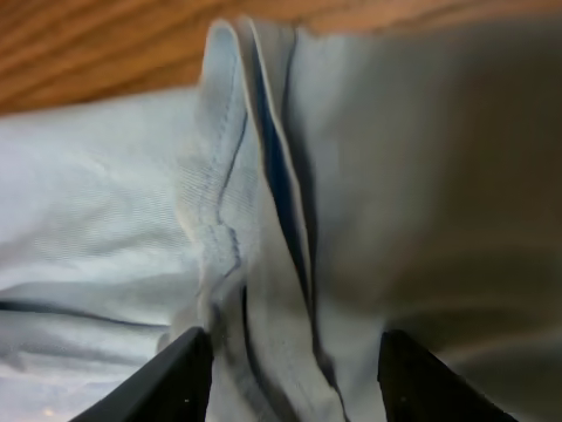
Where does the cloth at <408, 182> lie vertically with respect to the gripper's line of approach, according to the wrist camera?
Up: 0.035 m
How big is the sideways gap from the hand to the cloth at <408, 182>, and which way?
Right: 0.031 m
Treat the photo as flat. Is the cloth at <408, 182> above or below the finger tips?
Above
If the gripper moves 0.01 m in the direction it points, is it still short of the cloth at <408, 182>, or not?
Yes
